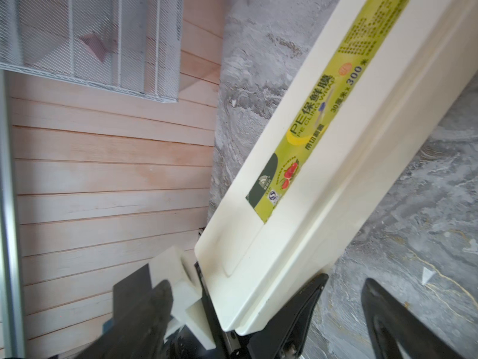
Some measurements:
> Along the approach direction, how far is the yellow-green label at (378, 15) past the fingertips? [m] Round it.
0.09 m.
> how far to strafe and how far to raise or lower to aim at the yellow-green label
[m] Round it.
0.07 m to the right and 0.12 m up should do it.
